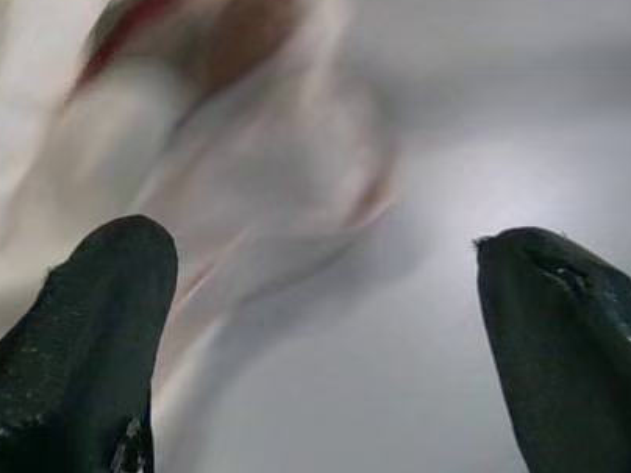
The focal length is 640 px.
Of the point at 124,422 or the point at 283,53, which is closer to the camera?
the point at 124,422

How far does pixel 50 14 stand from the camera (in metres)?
0.305

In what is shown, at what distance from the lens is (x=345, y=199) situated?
0.276m

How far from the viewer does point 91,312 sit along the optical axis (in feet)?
0.226

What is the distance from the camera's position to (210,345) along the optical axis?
0.214m

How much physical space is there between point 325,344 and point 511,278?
0.446 feet

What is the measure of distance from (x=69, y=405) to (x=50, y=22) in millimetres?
285

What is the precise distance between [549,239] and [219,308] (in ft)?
0.482

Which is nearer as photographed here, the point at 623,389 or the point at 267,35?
the point at 623,389

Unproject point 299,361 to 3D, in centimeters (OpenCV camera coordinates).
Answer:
(-0.6, 4.2, 21.8)

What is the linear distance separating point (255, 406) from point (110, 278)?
0.449 feet

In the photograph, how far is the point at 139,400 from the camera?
0.281ft

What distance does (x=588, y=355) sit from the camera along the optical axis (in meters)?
0.073

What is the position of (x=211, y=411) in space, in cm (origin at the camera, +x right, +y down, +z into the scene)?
(-3.3, 5.5, 20.1)

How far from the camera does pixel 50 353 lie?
6.3 centimetres

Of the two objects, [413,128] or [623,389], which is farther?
[413,128]

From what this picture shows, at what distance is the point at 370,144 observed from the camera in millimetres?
311

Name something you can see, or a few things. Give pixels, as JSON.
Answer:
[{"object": "blurred shirt", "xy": [78, 141]}]
